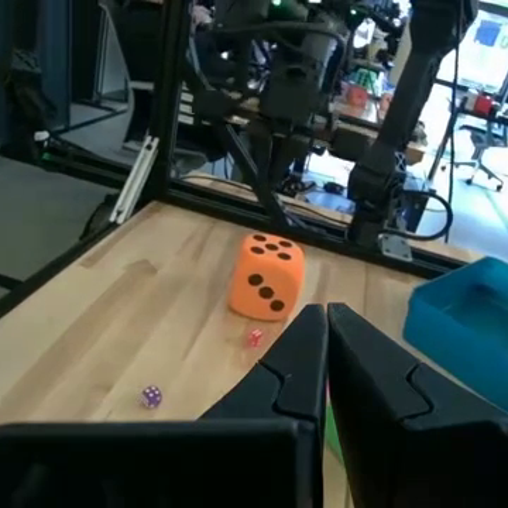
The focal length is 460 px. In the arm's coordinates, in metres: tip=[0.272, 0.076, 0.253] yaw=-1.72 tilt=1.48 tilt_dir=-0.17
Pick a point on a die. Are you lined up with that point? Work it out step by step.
Die: at (270, 270)
Where the gripper would land if lowered vertically: below the picture
Gap right in the picture ≈ 0.002 m
Gap up in the picture ≈ 0.371 m
Picture right, in the arm's axes = (cos(yaw), sin(yaw)) = (cos(-1.72), sin(-1.72)) = (-0.149, -0.989)
Picture up, in the arm's axes = (-sin(yaw), cos(yaw)) = (0.989, -0.149)
Move = gap right × picture right + gap up × picture up = 0.002 × (-0.149, -0.989) + 0.371 × (0.989, -0.149) = (0.367, -0.057) m
Target = tip + move = (0.272, 0.076) + (0.367, -0.057) = (0.639, 0.019) m
Length of the move = √(0.367² + (-0.057)²) = 0.371 m
Lined up (within 0.02 m)? 0.371 ≥ 0.02, so no
